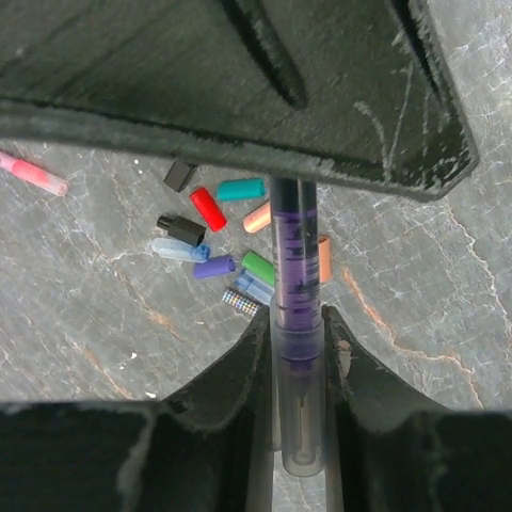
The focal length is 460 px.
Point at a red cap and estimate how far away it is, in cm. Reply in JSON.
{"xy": [203, 202], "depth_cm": 31.5}
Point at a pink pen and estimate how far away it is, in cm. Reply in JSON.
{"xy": [30, 173], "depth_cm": 33.6}
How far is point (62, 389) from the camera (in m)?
0.464
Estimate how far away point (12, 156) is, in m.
0.338
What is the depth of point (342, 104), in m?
0.066
